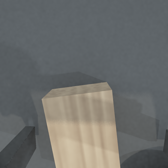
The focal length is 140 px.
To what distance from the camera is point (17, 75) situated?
10.4 cm

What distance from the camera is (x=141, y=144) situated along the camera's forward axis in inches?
4.40

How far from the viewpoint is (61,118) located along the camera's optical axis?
0.084 m

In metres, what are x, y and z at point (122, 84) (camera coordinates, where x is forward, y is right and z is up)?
(0.103, 0.028, -0.001)

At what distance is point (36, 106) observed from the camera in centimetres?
10.8

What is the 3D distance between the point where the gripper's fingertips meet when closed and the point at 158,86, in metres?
0.057

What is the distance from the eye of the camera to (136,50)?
9.8cm

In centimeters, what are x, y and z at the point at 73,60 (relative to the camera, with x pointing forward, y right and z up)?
(10.0, -0.8, 1.7)

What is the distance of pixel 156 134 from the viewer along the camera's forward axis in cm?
11.0

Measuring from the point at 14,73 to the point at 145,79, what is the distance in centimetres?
9.5

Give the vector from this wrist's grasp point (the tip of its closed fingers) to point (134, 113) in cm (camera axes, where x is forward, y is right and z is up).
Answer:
(0.5, 2.7, 1.8)

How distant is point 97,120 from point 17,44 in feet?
0.246

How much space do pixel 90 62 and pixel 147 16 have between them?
1.89 inches

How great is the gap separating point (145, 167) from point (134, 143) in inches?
0.95

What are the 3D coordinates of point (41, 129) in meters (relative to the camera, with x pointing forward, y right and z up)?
(0.112, -0.034, -0.036)

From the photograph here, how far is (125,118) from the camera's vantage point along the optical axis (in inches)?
4.25

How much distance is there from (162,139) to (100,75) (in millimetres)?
71

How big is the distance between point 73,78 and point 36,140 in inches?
2.35

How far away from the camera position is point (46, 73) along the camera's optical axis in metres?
0.103

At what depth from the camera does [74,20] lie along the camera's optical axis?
9.5 centimetres

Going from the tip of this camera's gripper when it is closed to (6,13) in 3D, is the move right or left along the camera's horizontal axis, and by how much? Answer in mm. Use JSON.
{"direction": "left", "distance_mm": 64}
